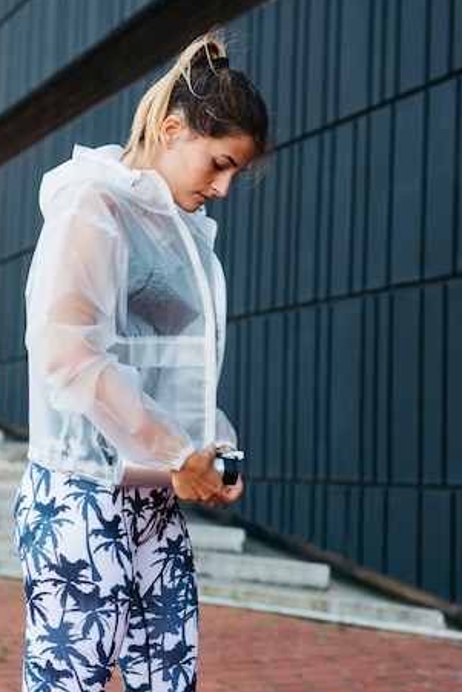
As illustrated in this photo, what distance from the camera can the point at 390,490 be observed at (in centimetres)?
888

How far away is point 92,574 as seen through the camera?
2.13 m

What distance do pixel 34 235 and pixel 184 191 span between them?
1353 centimetres

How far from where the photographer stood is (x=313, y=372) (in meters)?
9.89

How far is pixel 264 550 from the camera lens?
10.4 metres

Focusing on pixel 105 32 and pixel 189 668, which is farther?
pixel 105 32

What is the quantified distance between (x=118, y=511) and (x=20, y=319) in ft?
45.5

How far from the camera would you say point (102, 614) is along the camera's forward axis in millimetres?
2138

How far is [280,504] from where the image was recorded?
33.9 ft

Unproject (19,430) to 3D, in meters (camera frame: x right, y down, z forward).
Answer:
(-2.75, 1.09, 15.73)

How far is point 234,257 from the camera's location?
11.2 m

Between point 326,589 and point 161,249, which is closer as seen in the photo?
point 161,249

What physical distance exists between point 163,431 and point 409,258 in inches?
270

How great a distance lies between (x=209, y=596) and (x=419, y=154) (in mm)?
3573

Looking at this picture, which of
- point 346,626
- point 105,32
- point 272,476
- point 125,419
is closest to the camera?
point 125,419

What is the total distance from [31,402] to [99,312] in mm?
301

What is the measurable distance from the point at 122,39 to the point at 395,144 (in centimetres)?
562

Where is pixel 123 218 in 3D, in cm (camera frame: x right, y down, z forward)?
(-19, -23, 218)

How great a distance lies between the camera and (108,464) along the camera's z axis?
2167mm

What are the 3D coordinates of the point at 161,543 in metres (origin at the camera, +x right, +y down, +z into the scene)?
(-0.13, 0.37, 2.28)

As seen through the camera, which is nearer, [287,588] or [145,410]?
[145,410]

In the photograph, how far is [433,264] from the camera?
850cm

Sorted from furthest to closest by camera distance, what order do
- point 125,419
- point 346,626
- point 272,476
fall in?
point 272,476, point 346,626, point 125,419
